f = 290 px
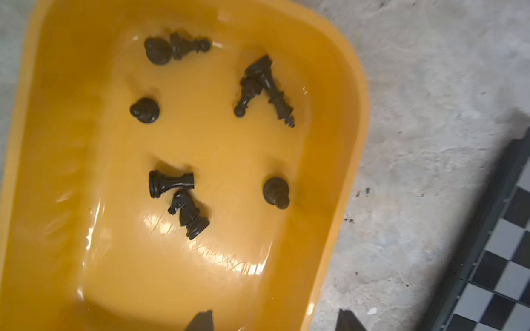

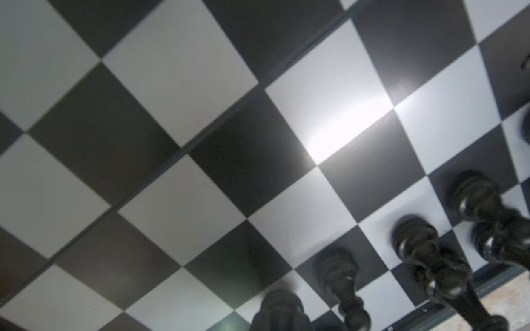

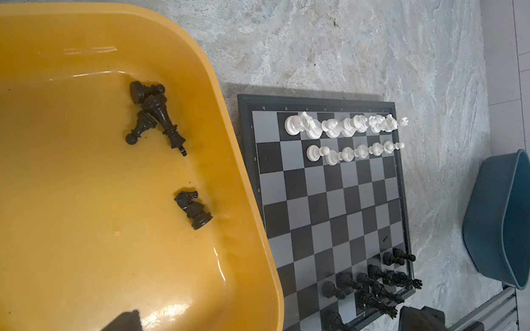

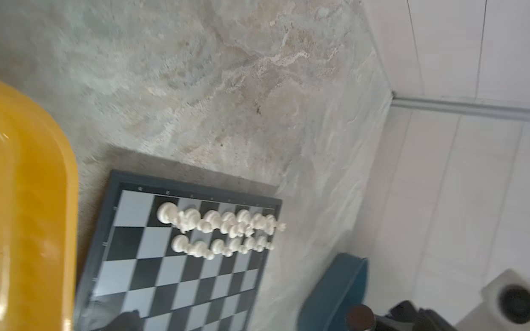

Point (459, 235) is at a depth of 695 millimetres.
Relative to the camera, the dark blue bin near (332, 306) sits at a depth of 580 millimetres.
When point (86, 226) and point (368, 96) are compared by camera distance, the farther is point (368, 96).
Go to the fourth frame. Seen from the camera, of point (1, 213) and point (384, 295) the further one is point (384, 295).
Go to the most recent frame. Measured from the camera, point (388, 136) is 849 millimetres away.
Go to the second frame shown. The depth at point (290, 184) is 90 millimetres.
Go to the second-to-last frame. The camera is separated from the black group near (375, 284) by 342 millimetres.
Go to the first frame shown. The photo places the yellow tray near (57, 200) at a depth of 175 millimetres.
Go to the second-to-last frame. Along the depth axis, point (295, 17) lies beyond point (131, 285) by 112 millimetres.
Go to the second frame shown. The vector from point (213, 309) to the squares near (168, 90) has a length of 75 millimetres.
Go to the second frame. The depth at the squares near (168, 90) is 75 millimetres.
